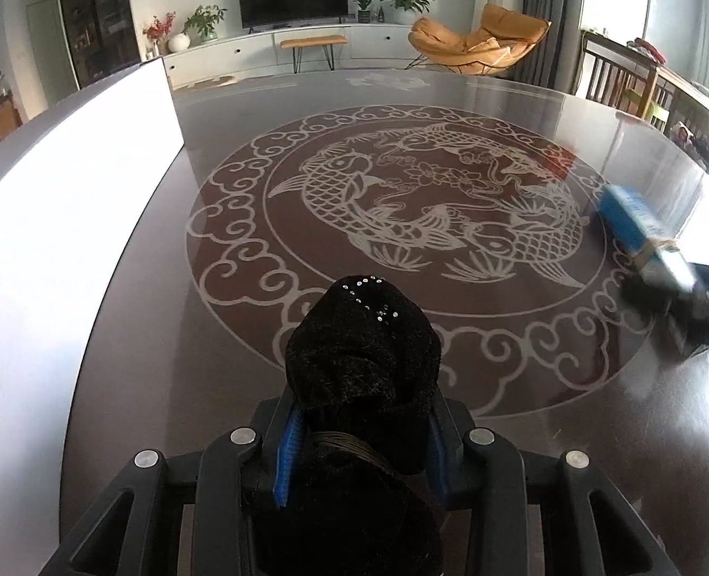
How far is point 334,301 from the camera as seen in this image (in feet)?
0.386

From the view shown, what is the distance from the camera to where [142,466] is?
0.060m

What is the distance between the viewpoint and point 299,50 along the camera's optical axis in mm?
2146

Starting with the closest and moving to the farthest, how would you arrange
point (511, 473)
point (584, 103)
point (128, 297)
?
1. point (511, 473)
2. point (128, 297)
3. point (584, 103)

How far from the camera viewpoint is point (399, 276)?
0.190 m

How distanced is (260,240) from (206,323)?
6.9 centimetres

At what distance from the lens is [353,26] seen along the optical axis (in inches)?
81.26

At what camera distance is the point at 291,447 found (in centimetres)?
8.1

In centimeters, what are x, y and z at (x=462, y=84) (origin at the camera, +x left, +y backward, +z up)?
(-18.2, -46.4, 34.6)

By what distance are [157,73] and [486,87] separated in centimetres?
50.3

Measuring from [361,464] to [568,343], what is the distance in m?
0.140

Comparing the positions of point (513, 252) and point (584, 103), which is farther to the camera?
point (584, 103)

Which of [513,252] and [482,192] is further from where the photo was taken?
[482,192]

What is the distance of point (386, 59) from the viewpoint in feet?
7.524

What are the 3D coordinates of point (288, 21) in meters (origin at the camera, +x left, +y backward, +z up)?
(0.576, -2.113, 2.284)

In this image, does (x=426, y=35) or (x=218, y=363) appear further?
(x=426, y=35)

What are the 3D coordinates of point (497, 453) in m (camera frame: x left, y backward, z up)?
(-0.035, -0.069, -0.041)

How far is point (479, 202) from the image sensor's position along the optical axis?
0.238m

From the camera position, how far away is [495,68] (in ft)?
5.162

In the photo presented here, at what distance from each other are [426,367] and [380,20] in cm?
313.0

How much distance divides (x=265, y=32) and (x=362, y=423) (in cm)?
296.7

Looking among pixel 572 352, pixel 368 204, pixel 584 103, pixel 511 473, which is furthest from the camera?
pixel 584 103

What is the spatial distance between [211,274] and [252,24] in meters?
3.054
